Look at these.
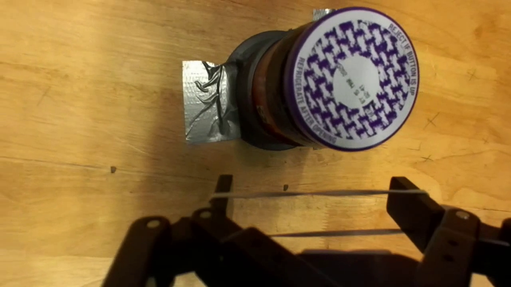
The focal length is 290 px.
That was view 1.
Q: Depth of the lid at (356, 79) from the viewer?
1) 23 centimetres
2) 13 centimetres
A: 2)
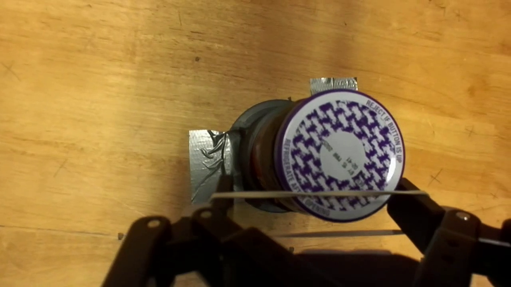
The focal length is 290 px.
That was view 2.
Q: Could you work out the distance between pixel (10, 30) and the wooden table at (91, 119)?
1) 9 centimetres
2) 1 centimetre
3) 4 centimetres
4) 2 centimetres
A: 1)
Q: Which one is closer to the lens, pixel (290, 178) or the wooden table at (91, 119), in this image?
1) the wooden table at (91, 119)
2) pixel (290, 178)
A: 2)
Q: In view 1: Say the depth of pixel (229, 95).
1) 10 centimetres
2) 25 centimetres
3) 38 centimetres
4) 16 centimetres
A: 2)
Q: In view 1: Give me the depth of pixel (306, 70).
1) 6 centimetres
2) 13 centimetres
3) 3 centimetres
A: 2)
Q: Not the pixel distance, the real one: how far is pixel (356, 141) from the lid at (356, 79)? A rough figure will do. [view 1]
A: 3 centimetres
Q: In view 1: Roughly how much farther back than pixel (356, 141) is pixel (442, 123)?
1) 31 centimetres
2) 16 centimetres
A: 2)
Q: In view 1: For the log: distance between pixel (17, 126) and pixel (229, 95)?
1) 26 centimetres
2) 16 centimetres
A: 2)
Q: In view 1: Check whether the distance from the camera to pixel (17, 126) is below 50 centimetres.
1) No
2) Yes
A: 2)
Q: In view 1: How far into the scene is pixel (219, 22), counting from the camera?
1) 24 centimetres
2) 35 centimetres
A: 1)
